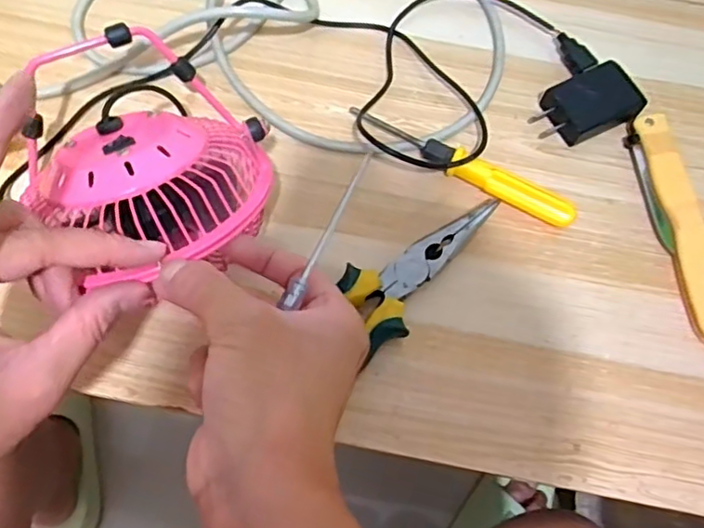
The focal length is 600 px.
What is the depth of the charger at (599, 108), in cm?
39.2
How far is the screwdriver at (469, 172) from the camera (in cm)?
37.8
